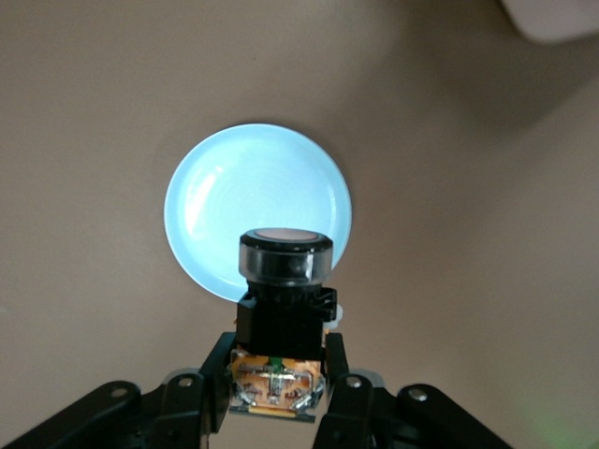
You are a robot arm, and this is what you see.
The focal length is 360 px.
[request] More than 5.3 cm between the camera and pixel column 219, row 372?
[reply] Yep.
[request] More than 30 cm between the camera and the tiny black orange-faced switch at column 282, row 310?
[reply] Nope.
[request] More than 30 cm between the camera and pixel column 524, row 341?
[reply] Yep.
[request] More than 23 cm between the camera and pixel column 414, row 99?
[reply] Yep.
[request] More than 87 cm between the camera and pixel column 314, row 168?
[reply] Nope.
